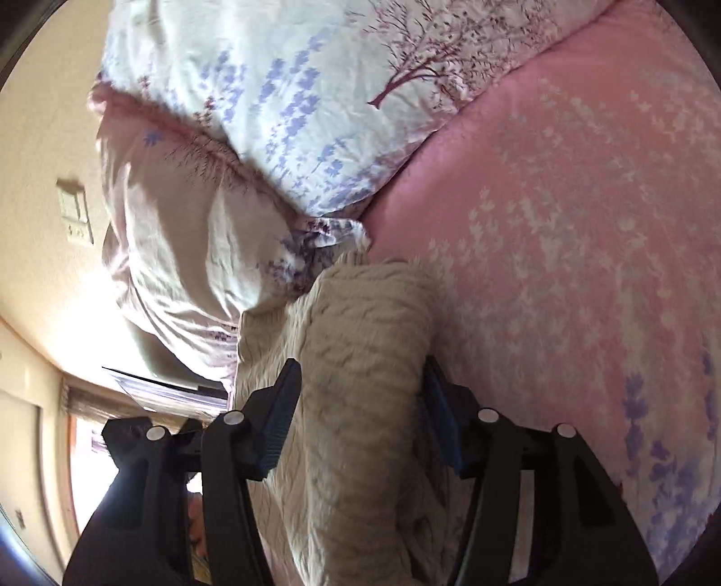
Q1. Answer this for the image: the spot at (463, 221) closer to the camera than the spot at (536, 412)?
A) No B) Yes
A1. A)

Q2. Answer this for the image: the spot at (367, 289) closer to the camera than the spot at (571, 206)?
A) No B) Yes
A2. A)

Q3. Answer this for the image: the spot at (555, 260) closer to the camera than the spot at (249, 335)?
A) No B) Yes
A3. B)

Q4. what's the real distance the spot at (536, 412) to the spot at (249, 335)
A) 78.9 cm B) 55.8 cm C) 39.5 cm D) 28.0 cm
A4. D)

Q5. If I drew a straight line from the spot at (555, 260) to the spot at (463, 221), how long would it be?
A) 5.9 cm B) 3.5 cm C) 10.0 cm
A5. A)

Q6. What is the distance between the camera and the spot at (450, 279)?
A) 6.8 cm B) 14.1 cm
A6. B)

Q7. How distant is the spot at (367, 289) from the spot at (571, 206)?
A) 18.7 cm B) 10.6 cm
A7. B)

